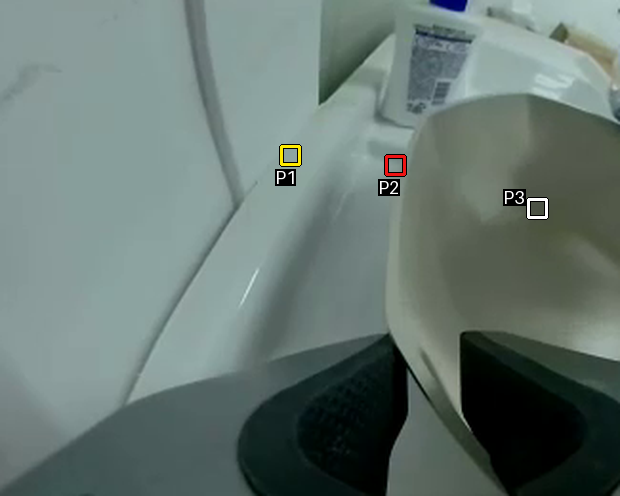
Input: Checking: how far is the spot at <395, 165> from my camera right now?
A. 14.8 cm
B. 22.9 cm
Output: B
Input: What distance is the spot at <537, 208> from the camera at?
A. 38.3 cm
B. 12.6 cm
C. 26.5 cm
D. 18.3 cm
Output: D
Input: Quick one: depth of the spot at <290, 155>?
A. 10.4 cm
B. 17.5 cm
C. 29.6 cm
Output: B
